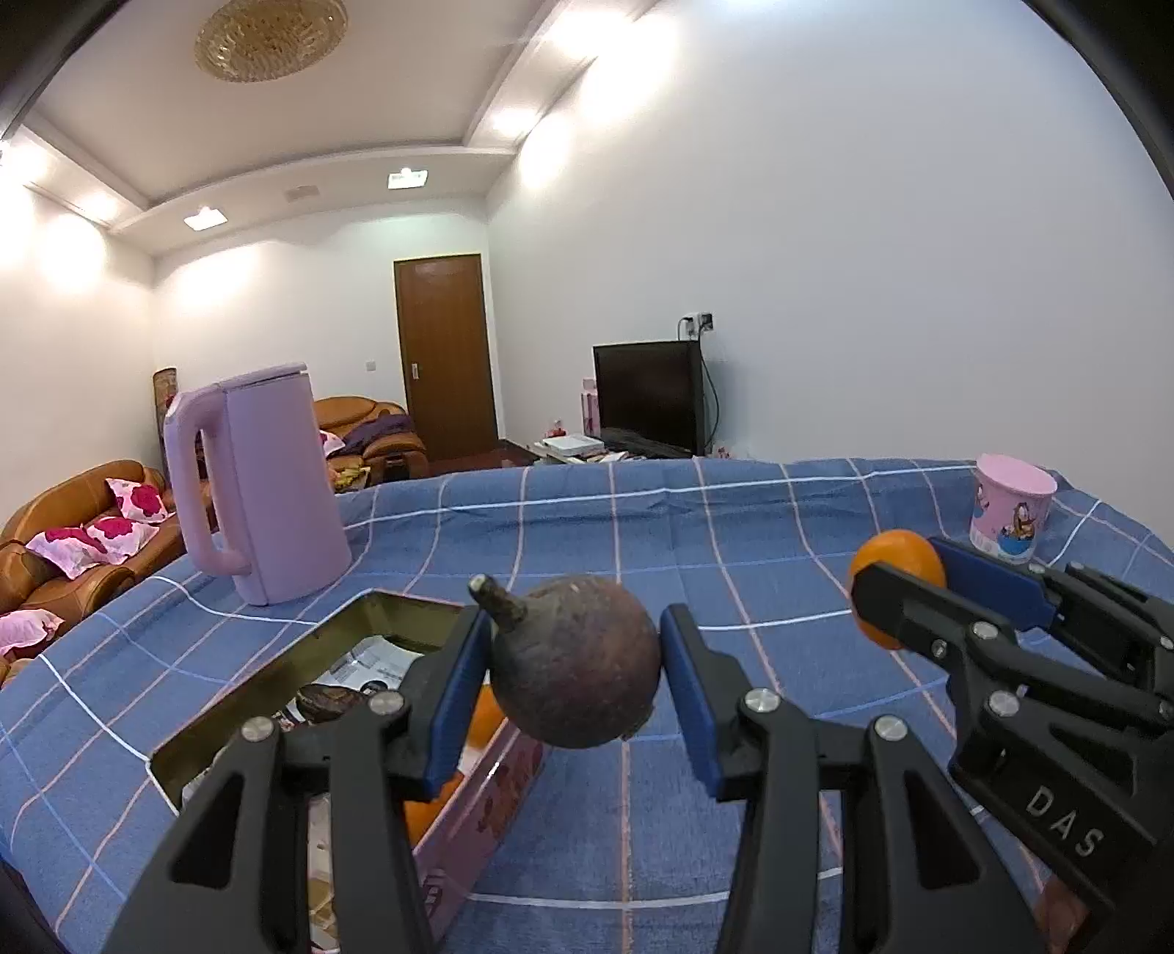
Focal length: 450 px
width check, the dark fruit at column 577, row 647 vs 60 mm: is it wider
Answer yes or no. no
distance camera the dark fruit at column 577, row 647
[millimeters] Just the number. 100
